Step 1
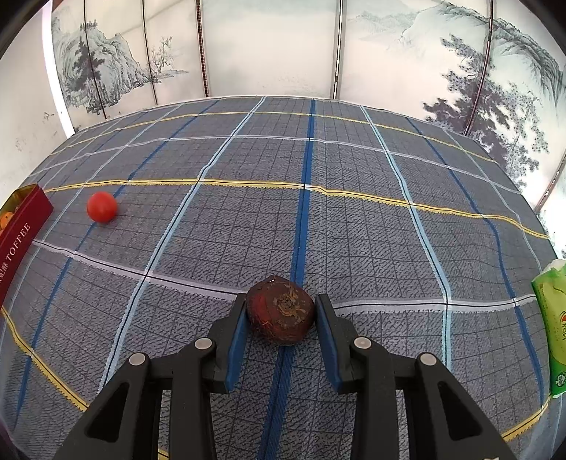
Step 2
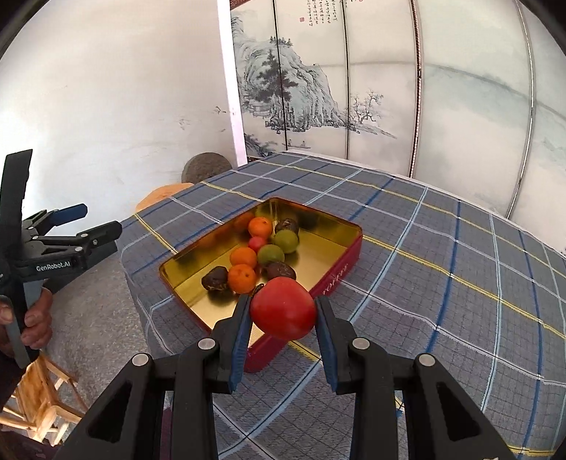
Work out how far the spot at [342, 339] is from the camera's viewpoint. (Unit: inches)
3.1
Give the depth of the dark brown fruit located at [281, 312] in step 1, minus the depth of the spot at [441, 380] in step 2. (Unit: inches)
2.0
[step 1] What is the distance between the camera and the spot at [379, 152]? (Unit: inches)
10.1
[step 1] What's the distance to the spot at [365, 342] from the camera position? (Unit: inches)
2.9
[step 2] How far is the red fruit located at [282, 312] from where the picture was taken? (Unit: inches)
3.8
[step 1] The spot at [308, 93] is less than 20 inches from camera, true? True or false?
False
